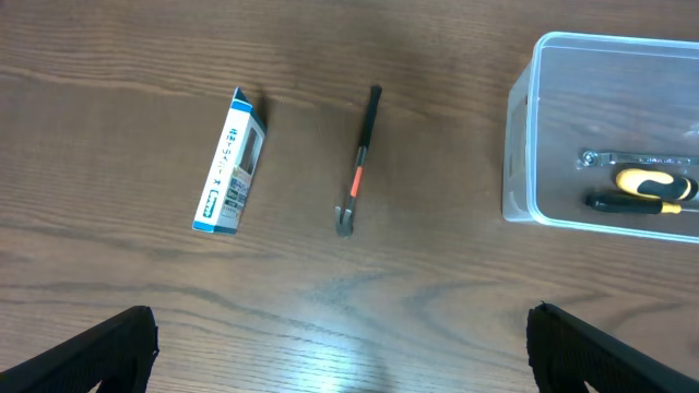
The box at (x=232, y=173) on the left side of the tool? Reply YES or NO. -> YES
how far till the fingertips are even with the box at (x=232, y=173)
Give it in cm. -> It's 25.2 cm.
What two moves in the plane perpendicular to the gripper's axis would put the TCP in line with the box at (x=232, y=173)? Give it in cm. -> Shift 11.8 cm to the left and 6.0 cm down.
